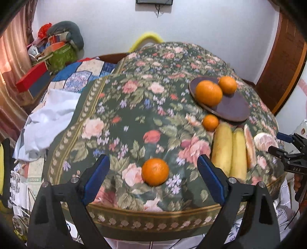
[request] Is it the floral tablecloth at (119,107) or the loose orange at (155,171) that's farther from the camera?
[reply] the floral tablecloth
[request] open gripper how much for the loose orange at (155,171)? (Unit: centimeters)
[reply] roughly 3.6cm
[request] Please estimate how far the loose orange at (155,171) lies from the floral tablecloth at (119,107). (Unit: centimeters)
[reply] roughly 18.0cm
